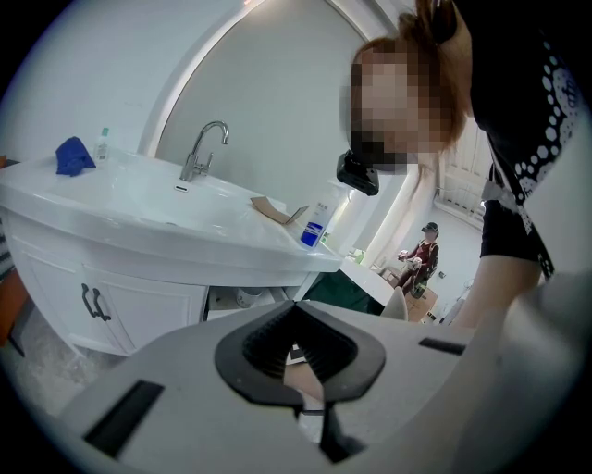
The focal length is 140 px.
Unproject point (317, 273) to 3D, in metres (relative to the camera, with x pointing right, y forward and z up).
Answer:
(0.085, 0.468, -0.134)

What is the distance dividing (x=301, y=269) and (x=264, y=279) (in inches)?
4.09

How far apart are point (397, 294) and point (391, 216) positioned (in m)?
1.939

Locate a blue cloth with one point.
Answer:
(75, 155)

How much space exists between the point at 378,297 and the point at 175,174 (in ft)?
3.951

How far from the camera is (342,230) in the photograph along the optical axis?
4.637ft

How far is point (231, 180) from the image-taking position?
2.512 feet

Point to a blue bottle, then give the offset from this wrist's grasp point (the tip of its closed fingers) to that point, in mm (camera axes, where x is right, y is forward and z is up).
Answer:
[314,227], offset (59, 317, 77)

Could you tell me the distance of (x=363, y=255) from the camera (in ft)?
6.386

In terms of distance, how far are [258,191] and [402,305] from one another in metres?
0.953

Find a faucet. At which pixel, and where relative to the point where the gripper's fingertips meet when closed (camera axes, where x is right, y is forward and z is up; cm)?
(191, 167), offset (-40.6, 33.2, 31.8)

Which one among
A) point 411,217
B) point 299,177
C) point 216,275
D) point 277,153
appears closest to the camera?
point 216,275

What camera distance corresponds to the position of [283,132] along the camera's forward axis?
0.762 meters

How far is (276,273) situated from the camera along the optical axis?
0.373 metres

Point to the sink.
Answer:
(156, 200)

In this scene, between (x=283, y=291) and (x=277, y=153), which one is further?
(x=277, y=153)

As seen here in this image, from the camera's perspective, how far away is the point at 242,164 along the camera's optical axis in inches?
29.52

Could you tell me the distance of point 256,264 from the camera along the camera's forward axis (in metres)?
0.275

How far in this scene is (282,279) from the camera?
0.398 m

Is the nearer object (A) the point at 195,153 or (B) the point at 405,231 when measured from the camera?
(A) the point at 195,153

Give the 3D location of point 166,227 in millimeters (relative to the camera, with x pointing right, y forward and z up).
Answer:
(-192, 170, 12)
